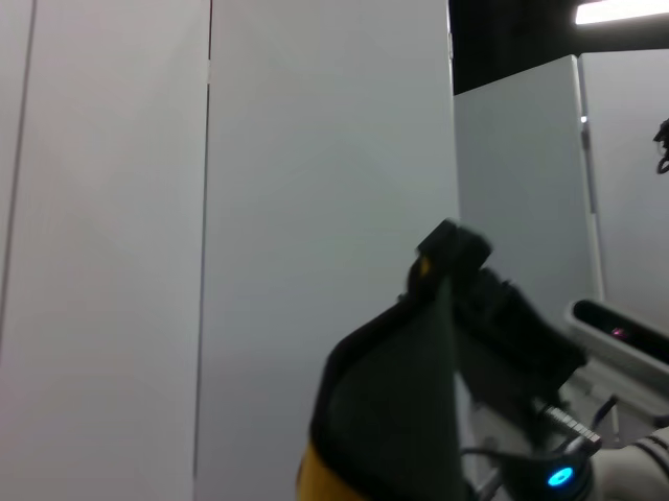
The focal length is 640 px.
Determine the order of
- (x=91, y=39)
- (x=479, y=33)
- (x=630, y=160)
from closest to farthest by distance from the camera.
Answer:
(x=91, y=39), (x=630, y=160), (x=479, y=33)

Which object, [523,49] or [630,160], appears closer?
[630,160]

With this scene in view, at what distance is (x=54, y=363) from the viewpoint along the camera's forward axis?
0.659m

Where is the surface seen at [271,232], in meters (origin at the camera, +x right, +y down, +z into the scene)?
(-0.088, -0.033, 0.994)

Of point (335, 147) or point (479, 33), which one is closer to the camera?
point (335, 147)

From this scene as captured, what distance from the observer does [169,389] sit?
0.869 metres

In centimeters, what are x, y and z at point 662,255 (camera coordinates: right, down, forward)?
(69.7, 0.4, 134.0)

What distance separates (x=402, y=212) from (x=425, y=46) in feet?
0.892

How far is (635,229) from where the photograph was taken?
138.0 centimetres

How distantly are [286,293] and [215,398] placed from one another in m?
0.184

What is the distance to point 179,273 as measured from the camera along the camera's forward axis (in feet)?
3.062

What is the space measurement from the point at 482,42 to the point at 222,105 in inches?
162.98

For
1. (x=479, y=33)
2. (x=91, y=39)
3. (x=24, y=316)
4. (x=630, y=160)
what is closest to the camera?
(x=24, y=316)

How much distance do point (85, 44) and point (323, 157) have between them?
38.3 cm

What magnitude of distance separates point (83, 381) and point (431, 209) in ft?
1.730

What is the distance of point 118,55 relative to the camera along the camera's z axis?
0.827 meters

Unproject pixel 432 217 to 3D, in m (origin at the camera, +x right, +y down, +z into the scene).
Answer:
(0.155, -0.053, 0.940)

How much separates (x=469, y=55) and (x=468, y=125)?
11.635 ft

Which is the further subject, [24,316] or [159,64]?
[159,64]

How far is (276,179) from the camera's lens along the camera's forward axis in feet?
3.329

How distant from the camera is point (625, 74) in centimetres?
147.2

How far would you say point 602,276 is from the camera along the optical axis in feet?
4.539

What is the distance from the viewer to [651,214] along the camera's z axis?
137.5 centimetres
